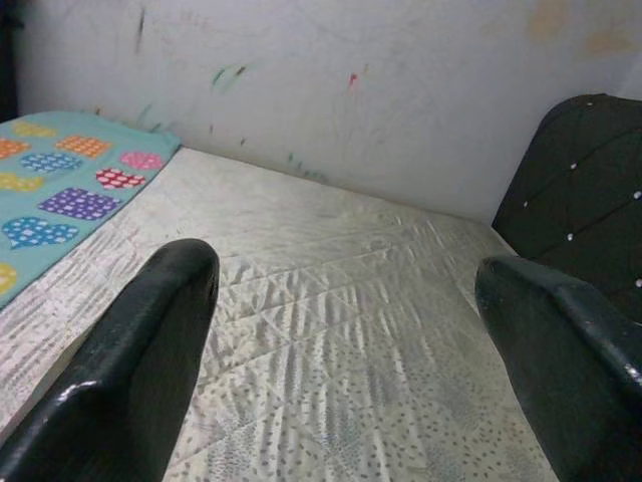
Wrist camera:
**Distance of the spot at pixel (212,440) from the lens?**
approximately 0.511 meters

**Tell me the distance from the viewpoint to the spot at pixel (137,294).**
approximately 0.071 meters

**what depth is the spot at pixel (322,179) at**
approximately 1.532 meters

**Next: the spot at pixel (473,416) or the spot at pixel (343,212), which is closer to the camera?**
the spot at pixel (473,416)

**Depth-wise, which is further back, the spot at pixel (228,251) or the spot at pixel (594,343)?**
the spot at pixel (228,251)

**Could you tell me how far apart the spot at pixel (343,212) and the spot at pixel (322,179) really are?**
approximately 0.271 meters

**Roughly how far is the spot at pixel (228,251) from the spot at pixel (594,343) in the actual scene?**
approximately 0.886 meters

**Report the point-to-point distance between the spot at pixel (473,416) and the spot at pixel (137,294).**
approximately 0.725 meters

